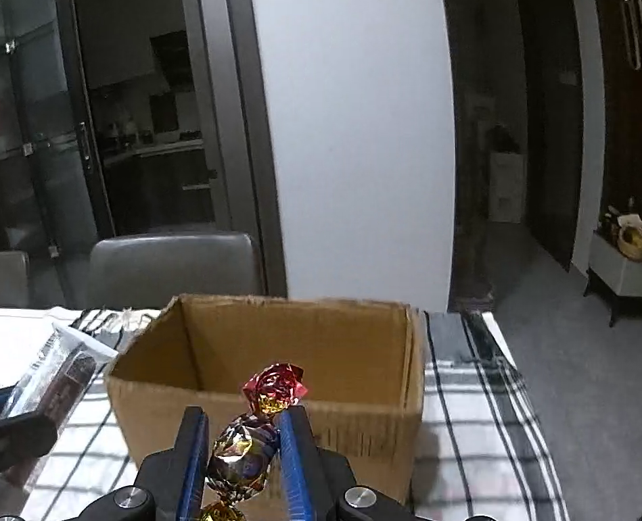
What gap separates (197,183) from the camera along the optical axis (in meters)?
3.38

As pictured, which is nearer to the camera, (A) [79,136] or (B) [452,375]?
(B) [452,375]

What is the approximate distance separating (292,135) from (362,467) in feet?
3.90

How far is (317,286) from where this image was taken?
1.52 metres

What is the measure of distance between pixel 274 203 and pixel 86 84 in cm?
91.9

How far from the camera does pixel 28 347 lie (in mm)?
590

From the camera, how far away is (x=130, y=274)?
744 mm

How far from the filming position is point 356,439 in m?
0.25

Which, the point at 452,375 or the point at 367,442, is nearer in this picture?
the point at 367,442

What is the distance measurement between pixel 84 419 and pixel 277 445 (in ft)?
1.47

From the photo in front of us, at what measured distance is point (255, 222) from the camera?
1.52 metres

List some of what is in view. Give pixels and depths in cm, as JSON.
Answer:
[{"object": "box", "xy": [373, 422], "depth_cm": 23.9}, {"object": "foil-wrapped candy", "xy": [246, 453], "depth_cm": 10.7}]

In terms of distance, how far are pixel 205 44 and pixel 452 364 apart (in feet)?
4.73

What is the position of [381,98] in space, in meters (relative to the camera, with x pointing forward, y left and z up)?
(1.239, -0.205, 0.506)

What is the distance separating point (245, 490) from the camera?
0.340ft

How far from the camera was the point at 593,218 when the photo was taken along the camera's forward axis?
6.904 feet

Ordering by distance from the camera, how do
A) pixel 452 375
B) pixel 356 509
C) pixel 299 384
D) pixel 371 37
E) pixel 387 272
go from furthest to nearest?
pixel 387 272 > pixel 371 37 > pixel 452 375 > pixel 299 384 > pixel 356 509

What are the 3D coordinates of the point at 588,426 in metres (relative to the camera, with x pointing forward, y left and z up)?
(1.262, -1.058, -0.574)
